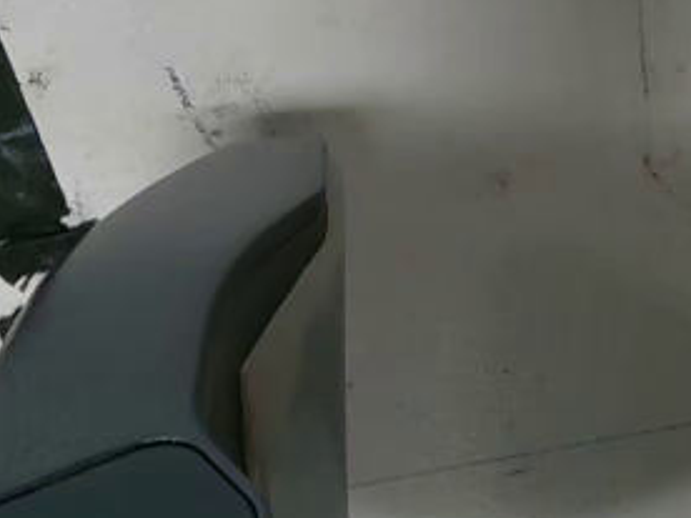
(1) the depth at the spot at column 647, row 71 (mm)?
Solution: The camera is 150 mm from the spot at column 647, row 71.
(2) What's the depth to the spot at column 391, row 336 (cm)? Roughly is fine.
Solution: It's about 17 cm away.
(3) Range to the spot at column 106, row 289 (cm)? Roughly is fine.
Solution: Approximately 9 cm.
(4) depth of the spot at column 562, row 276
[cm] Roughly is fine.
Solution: It's 17 cm away.
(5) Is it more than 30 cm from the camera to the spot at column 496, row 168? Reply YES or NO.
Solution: NO
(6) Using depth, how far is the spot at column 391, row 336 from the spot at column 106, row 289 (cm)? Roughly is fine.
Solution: Close to 9 cm.
